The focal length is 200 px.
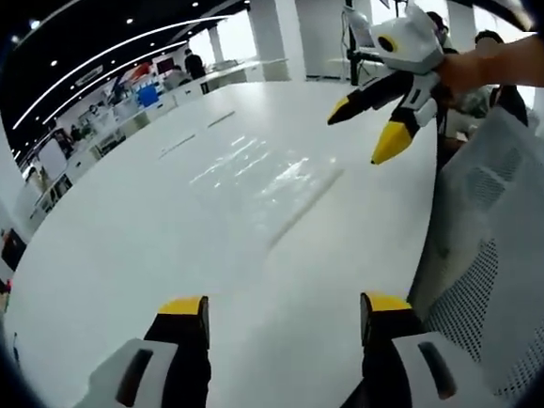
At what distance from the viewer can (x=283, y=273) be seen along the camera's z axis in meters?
0.191

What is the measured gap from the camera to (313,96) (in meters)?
0.609

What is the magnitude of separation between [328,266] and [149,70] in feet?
19.067

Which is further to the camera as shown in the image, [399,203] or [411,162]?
[411,162]

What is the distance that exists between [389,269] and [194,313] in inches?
7.01

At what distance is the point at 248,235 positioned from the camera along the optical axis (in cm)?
23.3

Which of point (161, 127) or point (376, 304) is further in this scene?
point (161, 127)

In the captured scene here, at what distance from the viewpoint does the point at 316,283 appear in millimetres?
176

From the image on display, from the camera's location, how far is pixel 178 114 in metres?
0.821

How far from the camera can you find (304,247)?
20.7 centimetres

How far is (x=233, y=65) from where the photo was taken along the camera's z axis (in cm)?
327.0

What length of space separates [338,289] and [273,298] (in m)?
0.062

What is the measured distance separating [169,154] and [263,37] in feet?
15.902

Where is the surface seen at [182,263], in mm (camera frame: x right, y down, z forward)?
(-110, 72, 219)

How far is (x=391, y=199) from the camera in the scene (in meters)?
0.229

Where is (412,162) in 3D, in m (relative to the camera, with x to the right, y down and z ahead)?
(0.243, -0.074, 0.277)

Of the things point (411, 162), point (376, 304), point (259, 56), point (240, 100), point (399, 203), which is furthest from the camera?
point (259, 56)

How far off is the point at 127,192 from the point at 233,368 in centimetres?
43.5

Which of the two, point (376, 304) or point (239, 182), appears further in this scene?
point (239, 182)

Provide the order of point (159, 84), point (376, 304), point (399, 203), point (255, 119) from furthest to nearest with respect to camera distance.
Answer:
point (159, 84), point (255, 119), point (399, 203), point (376, 304)

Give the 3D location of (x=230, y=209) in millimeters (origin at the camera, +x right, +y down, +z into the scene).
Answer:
(-57, 7, 271)

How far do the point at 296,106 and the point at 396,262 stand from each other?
51.4 cm

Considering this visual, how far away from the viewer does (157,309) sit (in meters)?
0.177
